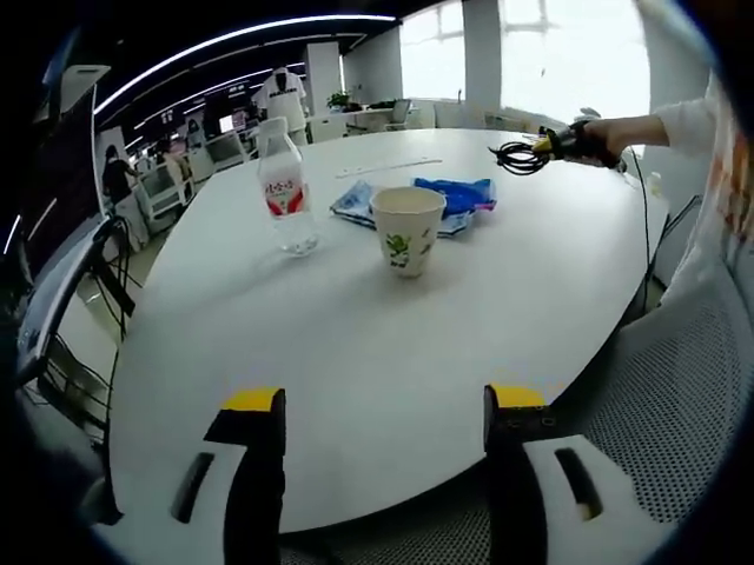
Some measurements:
Operator: What size is the paper cup along its longest edge (millimeters)?
Robot: 90
Operator: Could you tell me the width of the paper cup (millimeters)?
Robot: 62
